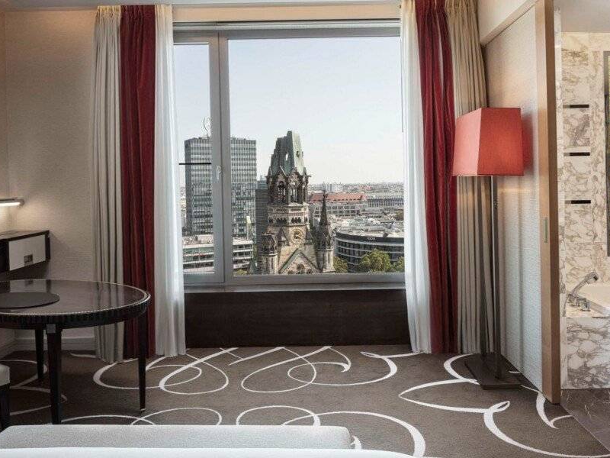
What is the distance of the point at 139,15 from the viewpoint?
411 centimetres

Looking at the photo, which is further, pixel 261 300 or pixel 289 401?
pixel 261 300

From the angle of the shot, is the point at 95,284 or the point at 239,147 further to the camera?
the point at 239,147

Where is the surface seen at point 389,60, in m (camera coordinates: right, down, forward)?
(0.61, -1.22, 4.38)

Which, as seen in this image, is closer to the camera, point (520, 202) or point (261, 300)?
point (520, 202)

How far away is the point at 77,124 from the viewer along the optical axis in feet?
14.0

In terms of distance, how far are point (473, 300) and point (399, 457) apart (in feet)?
10.1

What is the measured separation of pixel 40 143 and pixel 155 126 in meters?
0.88

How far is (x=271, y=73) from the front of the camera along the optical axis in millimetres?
4400

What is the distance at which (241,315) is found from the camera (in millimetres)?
4309

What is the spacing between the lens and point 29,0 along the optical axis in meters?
4.02

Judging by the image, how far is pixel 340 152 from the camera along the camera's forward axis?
443cm

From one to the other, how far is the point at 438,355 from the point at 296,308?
1030mm

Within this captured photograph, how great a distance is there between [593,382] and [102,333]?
3.07m

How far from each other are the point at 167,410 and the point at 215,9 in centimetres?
269

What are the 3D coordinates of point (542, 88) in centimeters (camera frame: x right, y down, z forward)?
(125, -74, 319)

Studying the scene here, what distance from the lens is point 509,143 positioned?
3360 millimetres

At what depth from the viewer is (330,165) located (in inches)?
175

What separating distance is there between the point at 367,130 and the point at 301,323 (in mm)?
1480

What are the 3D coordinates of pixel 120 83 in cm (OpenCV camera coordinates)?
(-126, -99, 411)

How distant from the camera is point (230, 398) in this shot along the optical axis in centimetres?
329
